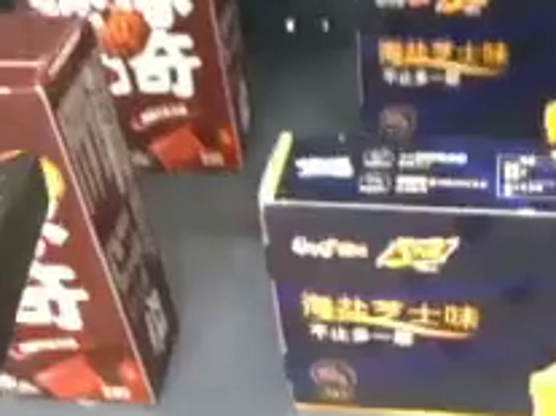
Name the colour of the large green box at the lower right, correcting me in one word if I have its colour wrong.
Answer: Navy
i need the depth for the spot at pixel (299, 304)
Measure in m.
Answer: Looks like 0.285 metres.
Work out how far the spot at pixel (108, 14) is from the camera's viewpoint. Measure in m.
Answer: 0.380 metres or so.
How much further away from here is the spot at pixel (243, 89) than the spot at pixel (36, 398) (m)?
Answer: I'd say 0.083 metres.
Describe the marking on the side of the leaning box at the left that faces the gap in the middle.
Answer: Rows of small printed text
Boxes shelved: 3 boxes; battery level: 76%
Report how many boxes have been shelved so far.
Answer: So far, 3 boxes have been shelved.
How far into the scene is the navy boxes located at (519, 293), counting from the camera (m)?
Answer: Roughly 0.264 metres.
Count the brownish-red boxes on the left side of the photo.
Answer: There are two brownish-red boxes.
